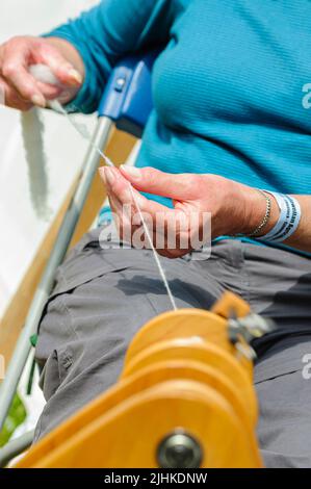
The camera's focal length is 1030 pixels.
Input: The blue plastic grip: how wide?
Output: Something like 0.2 ft.
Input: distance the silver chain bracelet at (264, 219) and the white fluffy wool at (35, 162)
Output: Somewhere around 1.3 ft.
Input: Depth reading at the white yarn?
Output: It's roughly 3.8 ft from the lens.
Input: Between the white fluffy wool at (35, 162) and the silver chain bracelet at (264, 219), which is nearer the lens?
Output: Looks like the silver chain bracelet.
